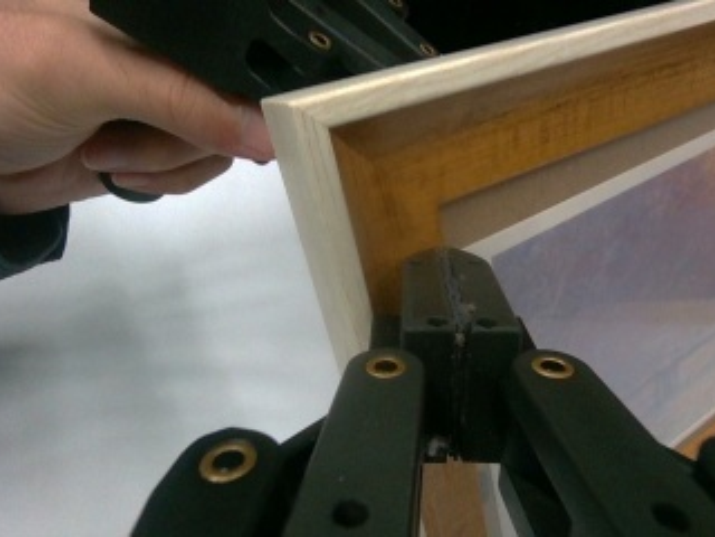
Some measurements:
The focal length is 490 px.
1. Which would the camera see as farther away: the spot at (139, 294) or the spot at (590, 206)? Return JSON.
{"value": "spot at (139, 294)"}
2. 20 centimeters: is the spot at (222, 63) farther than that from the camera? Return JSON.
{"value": false}
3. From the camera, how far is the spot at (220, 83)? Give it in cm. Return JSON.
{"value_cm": 11.9}
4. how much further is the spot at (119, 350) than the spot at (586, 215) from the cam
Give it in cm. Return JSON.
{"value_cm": 13.2}
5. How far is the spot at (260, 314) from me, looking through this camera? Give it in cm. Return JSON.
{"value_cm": 29.5}
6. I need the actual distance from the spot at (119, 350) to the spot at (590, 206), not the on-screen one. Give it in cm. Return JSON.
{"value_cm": 25.3}
